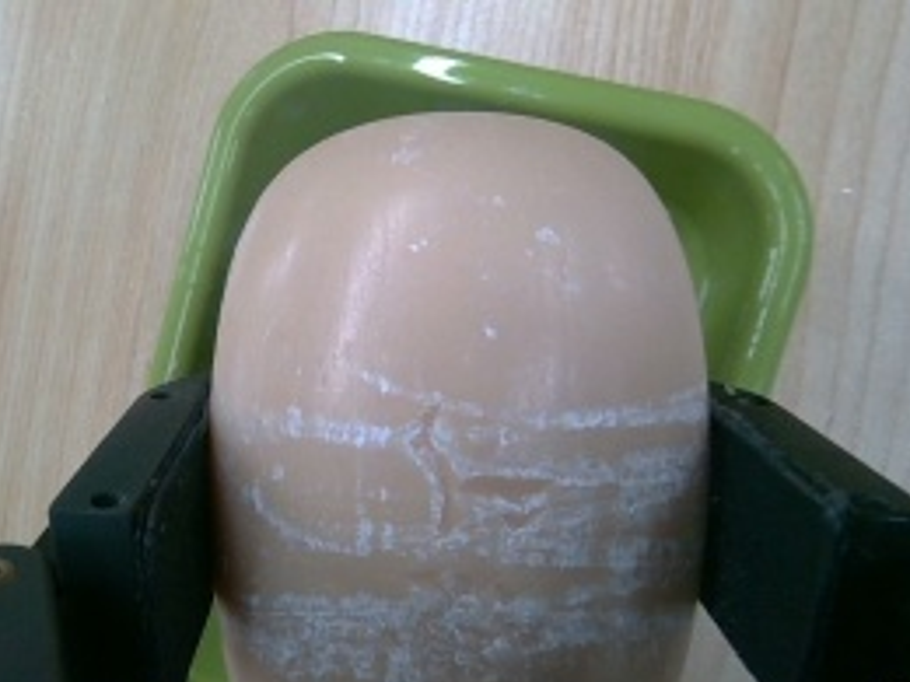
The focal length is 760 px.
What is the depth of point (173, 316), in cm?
12.0
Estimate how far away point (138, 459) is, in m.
0.072
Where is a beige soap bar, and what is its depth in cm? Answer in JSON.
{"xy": [460, 375], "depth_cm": 6.5}
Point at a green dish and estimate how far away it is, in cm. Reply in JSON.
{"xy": [341, 78], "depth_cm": 11.3}
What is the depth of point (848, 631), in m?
0.065
